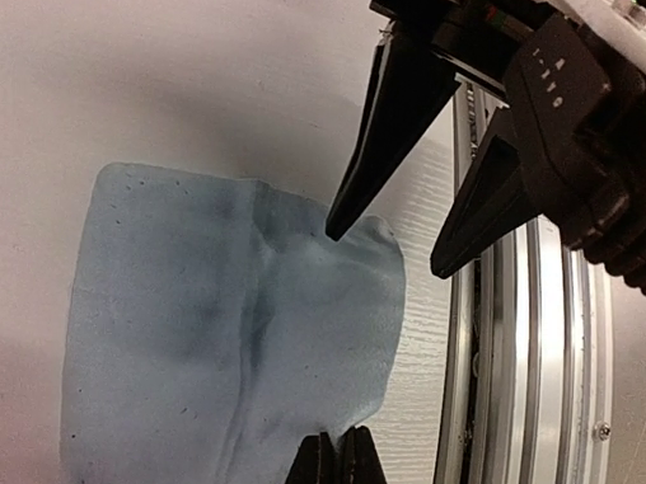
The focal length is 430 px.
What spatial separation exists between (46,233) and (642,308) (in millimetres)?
351

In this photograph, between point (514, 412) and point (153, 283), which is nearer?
point (153, 283)

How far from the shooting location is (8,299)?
132 millimetres

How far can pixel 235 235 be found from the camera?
17.2 centimetres

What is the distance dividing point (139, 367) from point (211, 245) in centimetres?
5.5

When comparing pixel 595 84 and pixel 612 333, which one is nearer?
pixel 595 84

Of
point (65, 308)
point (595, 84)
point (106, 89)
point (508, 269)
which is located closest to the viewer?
point (595, 84)

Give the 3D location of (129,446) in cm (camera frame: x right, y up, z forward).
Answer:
(-7.1, -7.5, 13.6)

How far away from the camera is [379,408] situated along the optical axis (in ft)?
0.575

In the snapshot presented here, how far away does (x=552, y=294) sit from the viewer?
0.213 meters

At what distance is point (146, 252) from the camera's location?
157 millimetres

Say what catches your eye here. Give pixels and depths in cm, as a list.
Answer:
- pale blue cloth (223,353): 15.8 cm

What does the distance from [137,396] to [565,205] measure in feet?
0.487

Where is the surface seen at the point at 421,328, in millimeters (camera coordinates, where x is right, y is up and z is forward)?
(45, -40, 193)

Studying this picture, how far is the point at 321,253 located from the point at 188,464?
101mm

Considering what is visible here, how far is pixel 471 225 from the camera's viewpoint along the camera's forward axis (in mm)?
158

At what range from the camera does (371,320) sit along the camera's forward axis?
182 millimetres

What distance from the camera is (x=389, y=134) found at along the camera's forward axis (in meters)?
0.132
